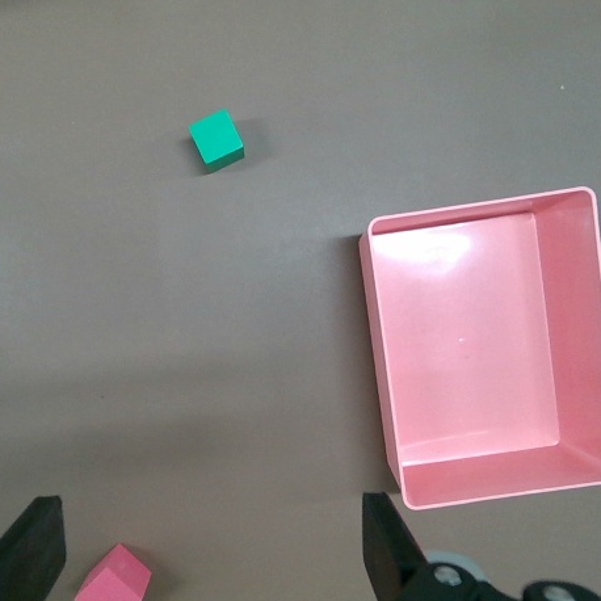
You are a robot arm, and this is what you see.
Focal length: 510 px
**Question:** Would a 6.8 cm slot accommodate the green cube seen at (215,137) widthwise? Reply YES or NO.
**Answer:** YES

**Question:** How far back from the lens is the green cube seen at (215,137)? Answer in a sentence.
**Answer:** The depth is 58.0 cm.

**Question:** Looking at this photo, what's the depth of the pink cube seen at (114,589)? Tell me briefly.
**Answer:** Approximately 60.0 cm.

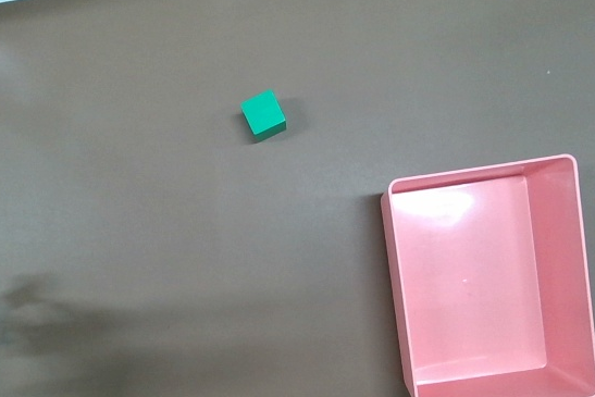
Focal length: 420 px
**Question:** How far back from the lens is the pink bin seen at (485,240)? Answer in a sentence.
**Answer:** The depth is 63.4 cm.

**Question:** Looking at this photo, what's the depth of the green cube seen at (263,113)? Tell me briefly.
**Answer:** Approximately 58.2 cm.

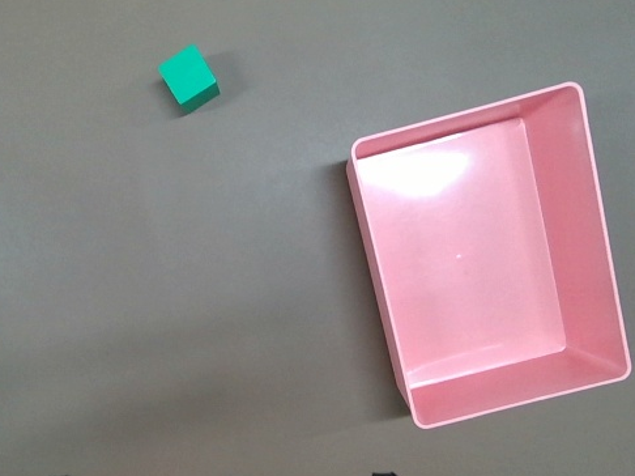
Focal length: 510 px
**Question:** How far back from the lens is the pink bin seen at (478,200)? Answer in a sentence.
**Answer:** The depth is 61.7 cm.

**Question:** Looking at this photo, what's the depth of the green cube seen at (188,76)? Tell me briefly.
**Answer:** Approximately 55.7 cm.

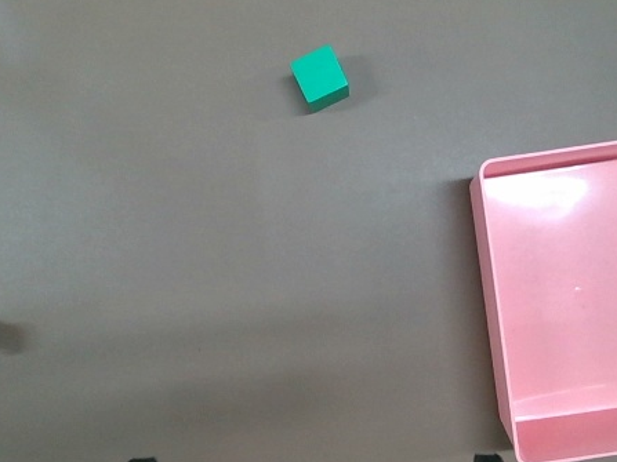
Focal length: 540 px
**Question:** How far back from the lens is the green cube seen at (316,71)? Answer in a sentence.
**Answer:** The depth is 57.6 cm.

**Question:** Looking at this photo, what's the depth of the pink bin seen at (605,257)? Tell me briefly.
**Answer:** Approximately 63.2 cm.

